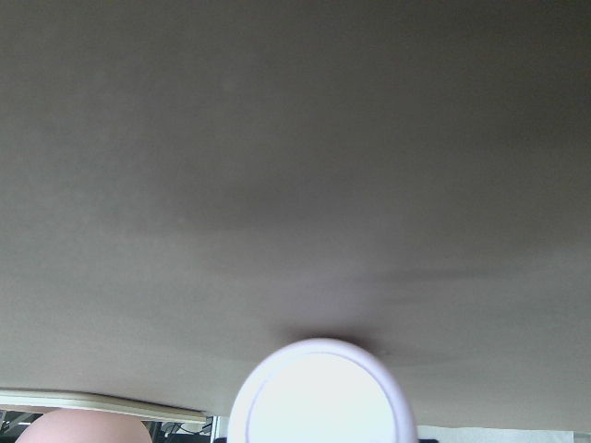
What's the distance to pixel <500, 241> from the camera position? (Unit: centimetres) 7.6 centimetres or so.
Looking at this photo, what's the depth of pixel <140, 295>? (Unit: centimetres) 11.8 centimetres or so.
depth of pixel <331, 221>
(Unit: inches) The depth is 2.9 inches.
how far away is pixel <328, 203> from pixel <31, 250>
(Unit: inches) Approximately 2.7 inches.
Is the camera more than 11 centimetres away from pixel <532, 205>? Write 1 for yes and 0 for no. 0
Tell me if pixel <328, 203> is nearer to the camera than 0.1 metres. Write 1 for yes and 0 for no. 1
